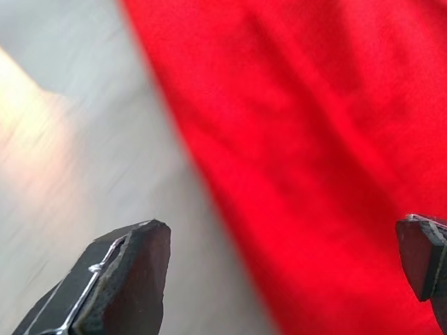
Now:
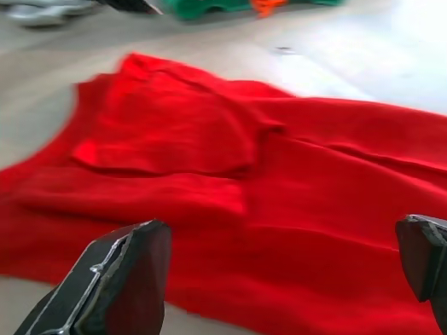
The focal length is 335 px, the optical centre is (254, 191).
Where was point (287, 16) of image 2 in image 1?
out of view
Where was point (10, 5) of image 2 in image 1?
out of view
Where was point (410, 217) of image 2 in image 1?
on the gripper
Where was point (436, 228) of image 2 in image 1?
on the gripper
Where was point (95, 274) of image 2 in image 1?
on the gripper
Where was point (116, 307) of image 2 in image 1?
on the gripper
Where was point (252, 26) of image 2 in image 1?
out of view
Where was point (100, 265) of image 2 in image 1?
on the gripper
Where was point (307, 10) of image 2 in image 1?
out of view
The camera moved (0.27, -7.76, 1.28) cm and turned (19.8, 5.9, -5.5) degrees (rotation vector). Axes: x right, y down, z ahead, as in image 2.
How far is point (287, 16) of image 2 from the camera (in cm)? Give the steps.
Same point in image 1: out of view, so can't triangulate
Depth ≈ 39.9 cm
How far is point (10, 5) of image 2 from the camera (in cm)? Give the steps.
Same point in image 1: out of view, so can't triangulate
Depth ≈ 38.3 cm
